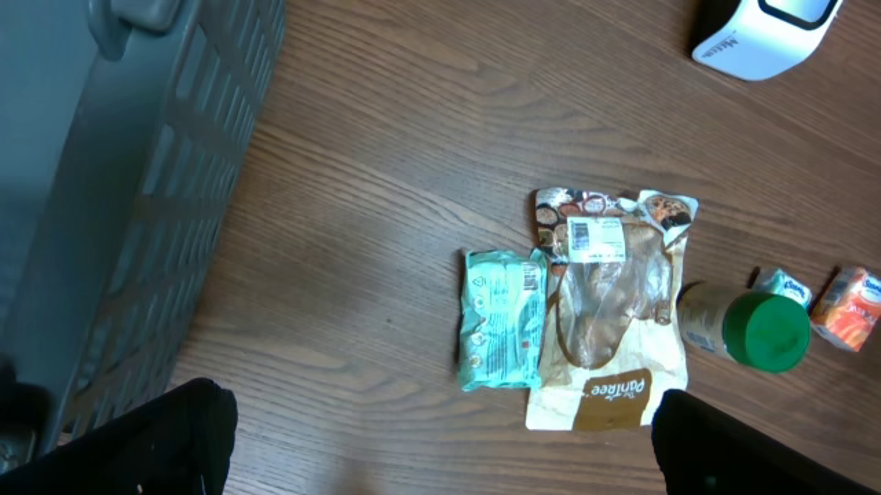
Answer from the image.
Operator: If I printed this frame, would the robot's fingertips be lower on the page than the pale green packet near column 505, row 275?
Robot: Yes.
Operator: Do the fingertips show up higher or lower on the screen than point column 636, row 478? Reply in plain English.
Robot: The fingertips are higher in the shot.
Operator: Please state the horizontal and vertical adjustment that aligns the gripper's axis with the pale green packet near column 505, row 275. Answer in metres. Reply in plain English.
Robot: Aligning the claw with the pale green packet near column 505, row 275 in the tool frame takes 0.054 meters to the right and 0.116 meters down.
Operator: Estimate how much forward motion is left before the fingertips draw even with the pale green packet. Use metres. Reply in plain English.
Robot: Along the tool axis, the pale green packet sits beyond the tool tip by 0.262 meters.
